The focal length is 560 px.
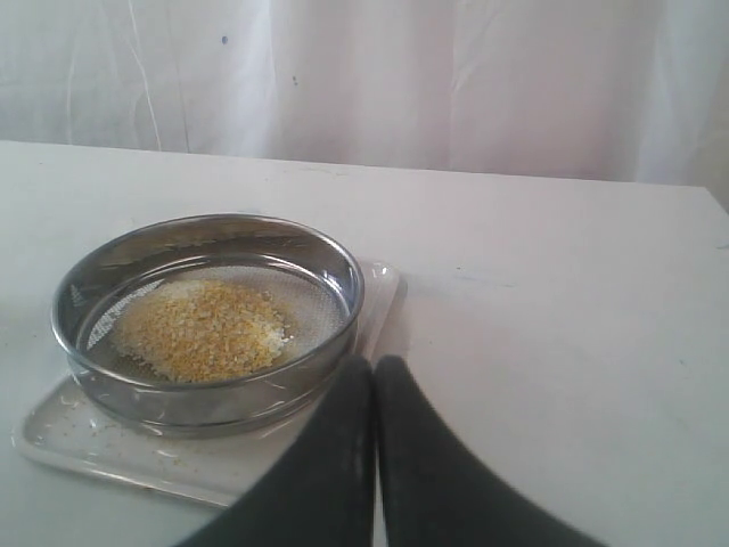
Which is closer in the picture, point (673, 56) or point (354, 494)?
point (354, 494)

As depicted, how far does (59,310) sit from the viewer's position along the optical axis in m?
0.362

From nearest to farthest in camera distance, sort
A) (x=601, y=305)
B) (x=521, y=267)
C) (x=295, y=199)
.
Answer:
(x=601, y=305), (x=521, y=267), (x=295, y=199)

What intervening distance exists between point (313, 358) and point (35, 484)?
164mm

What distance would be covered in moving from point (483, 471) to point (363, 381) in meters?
0.033

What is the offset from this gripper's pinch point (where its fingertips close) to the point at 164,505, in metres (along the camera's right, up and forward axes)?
(-0.106, -0.100, 0.178)

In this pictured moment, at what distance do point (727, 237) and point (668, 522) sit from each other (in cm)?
36.4

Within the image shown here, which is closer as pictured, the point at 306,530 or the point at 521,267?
the point at 306,530

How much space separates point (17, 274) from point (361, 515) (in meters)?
0.529

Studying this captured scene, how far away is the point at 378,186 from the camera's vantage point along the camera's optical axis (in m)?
0.669

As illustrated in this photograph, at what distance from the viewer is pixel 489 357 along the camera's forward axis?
0.401 meters

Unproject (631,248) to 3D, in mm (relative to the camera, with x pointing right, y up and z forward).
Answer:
(253, 2, 534)

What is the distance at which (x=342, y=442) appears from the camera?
83 millimetres

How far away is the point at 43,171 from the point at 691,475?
2.437 feet

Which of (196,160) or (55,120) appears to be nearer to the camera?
(196,160)

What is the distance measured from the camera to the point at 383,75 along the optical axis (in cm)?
72.6

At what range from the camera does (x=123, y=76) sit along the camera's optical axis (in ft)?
2.712

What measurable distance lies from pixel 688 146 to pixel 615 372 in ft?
1.361

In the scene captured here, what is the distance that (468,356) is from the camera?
40.1 cm

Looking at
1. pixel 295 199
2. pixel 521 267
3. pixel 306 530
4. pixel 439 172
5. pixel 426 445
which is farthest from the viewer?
pixel 439 172

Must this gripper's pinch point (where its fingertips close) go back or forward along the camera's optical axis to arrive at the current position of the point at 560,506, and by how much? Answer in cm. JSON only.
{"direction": "forward", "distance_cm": 17.8}

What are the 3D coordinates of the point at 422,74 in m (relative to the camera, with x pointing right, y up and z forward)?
(0.075, 0.224, 0.714)

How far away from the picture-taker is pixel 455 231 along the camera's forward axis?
1.853 ft

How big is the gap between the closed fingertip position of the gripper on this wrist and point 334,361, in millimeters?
241

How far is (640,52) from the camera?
64.6 centimetres

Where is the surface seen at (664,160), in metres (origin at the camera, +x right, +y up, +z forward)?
(0.367, 0.111, 0.689)

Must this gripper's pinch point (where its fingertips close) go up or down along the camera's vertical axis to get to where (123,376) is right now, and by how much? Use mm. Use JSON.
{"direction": "down", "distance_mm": 34}
